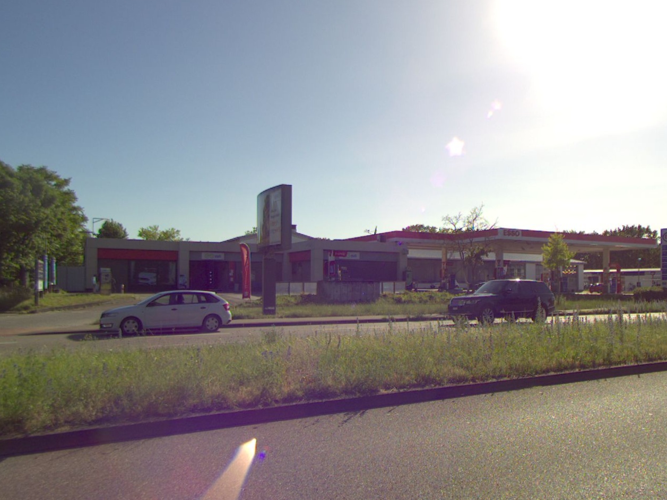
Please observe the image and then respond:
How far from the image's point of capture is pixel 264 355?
21.3 ft

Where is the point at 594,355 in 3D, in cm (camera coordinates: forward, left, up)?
(791, -413, -160)

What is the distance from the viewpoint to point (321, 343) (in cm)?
747

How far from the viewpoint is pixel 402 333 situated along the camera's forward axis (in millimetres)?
9295

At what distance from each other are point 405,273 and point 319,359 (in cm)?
4139

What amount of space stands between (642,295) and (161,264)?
3881cm

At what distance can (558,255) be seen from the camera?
35563 millimetres

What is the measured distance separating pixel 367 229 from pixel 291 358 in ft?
151

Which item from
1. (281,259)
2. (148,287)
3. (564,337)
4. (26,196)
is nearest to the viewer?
(564,337)

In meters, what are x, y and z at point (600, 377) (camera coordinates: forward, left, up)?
(7.03, -3.78, -1.72)

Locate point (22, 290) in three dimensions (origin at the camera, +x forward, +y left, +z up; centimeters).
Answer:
(2869, 1619, -206)

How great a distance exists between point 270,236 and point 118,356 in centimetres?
1834

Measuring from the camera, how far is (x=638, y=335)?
946cm

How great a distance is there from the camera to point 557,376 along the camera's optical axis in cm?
705

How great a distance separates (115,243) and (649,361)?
144ft

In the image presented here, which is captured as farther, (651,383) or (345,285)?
(345,285)

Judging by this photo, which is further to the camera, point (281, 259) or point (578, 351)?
point (281, 259)

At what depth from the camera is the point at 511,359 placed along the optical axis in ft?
23.8

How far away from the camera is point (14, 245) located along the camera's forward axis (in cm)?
2858

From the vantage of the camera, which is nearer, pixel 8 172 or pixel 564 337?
pixel 564 337

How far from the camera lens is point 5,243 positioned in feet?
91.2

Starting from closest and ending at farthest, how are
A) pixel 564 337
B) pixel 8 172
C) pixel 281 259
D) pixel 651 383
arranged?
pixel 651 383
pixel 564 337
pixel 8 172
pixel 281 259

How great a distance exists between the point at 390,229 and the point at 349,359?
42.6m
